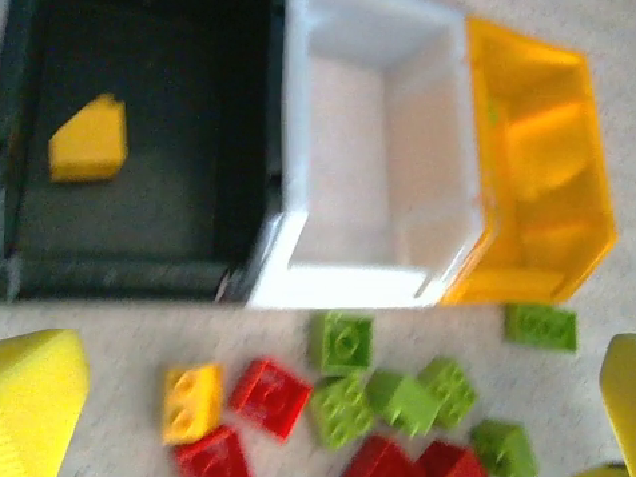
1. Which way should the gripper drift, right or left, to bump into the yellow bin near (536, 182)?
right
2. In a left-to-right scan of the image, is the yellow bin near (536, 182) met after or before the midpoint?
after
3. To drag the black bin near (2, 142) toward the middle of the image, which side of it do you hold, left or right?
right
